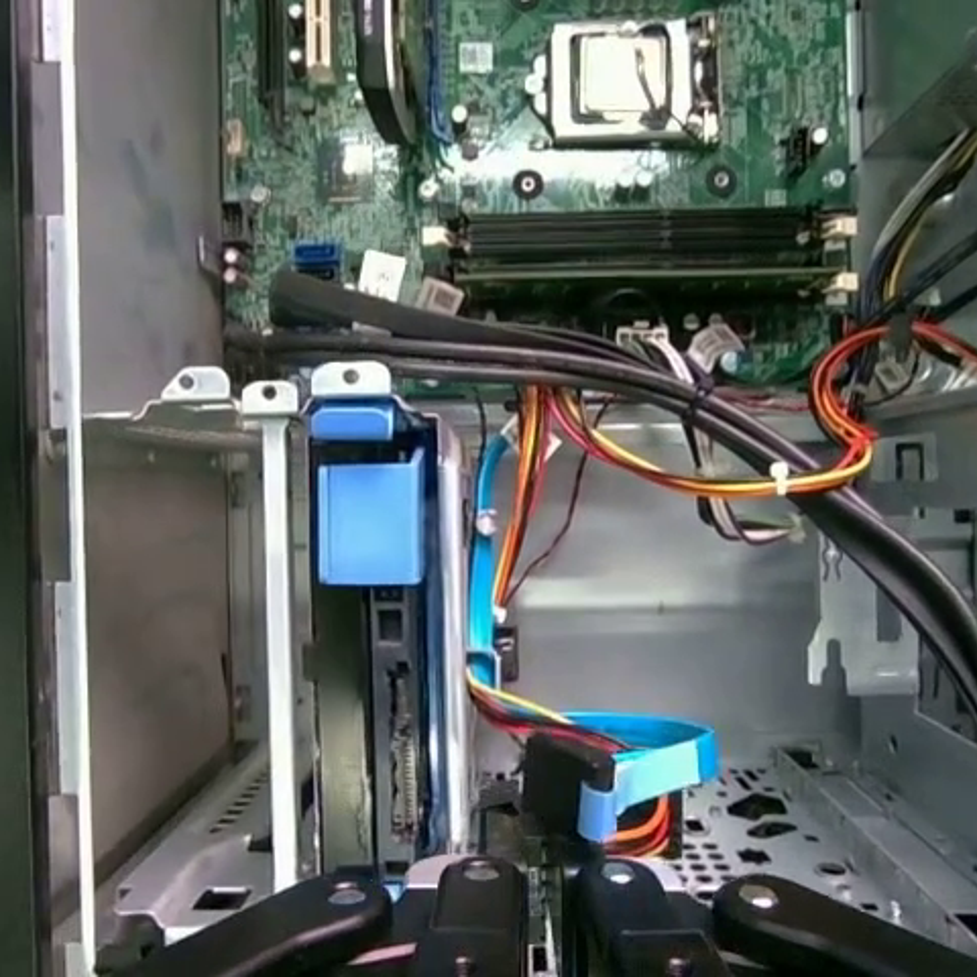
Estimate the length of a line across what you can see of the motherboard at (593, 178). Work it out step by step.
Physical size ≈ 24.3 cm
Edge pixels: (224, 178), (851, 178)
Apparent size = 851 - 224 = 627 px
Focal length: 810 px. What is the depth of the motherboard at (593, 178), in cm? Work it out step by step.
Distance from the camera = focal length * physical size / apparent size = 810 * 24.3 / 627 = 31.4 cm
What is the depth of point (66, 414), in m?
0.17
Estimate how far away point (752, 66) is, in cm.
30.9
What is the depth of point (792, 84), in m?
0.31
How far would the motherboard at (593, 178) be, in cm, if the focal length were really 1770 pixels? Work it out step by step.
Distance from the camera = focal length * physical size / apparent size = 1770 * 24.3 / 627 = 68.6 cm
